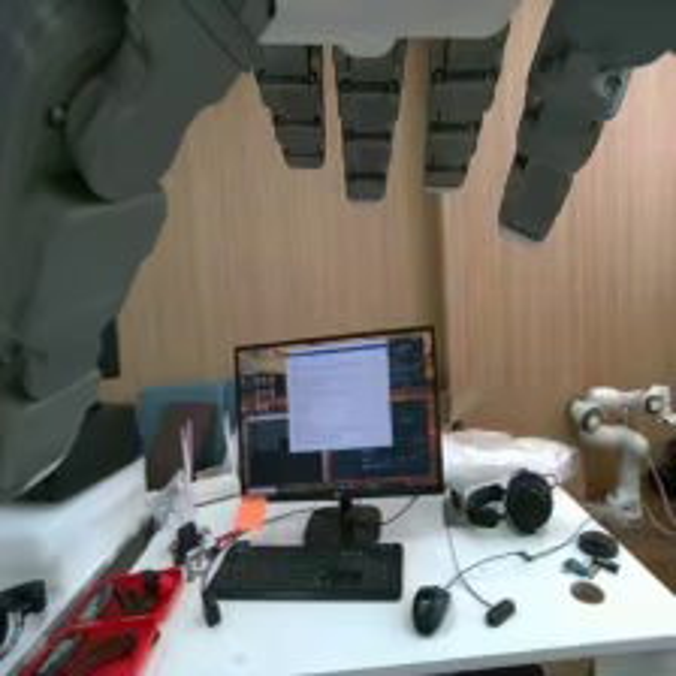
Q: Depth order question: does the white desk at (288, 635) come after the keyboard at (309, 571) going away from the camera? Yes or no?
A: No.
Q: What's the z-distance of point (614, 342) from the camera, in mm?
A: About 2542 millimeters.
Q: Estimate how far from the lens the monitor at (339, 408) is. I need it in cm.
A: About 107.5 centimeters.
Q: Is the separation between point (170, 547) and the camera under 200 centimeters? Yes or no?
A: Yes.
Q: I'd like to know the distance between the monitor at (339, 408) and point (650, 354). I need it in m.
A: About 2.434 meters.
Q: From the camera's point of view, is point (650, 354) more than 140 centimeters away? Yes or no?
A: Yes.
